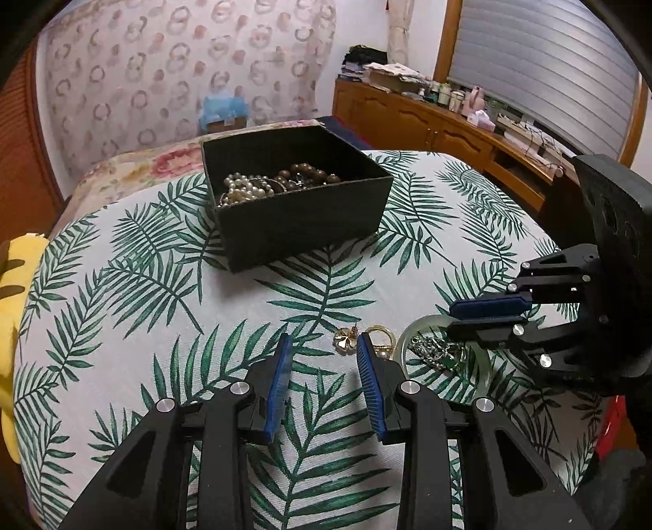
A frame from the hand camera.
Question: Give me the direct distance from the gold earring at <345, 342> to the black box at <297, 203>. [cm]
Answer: roughly 9 cm

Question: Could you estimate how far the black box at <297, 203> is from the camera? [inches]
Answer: roughly 6 in

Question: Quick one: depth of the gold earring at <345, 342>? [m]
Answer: roughly 0.14 m

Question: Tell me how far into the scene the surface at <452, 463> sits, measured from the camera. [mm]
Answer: roughly 95 mm

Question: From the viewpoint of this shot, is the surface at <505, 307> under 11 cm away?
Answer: no

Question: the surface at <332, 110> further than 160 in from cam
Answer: no

